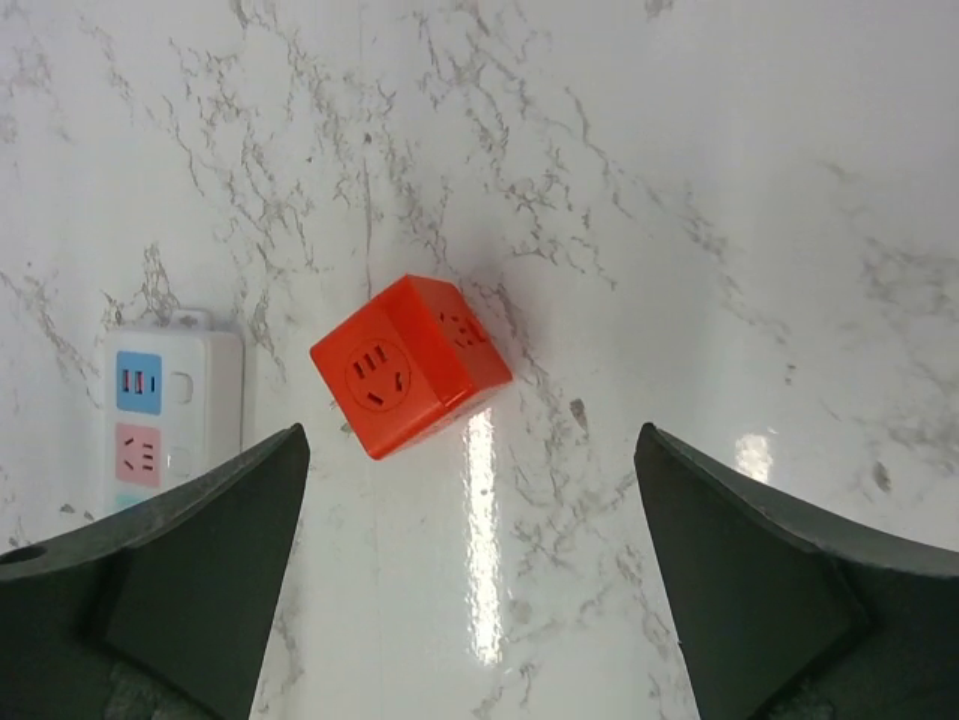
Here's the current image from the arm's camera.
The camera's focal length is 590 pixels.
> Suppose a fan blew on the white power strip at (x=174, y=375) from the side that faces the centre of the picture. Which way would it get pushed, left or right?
Left
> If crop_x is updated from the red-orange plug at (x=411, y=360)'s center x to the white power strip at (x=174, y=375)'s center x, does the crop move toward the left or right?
Left
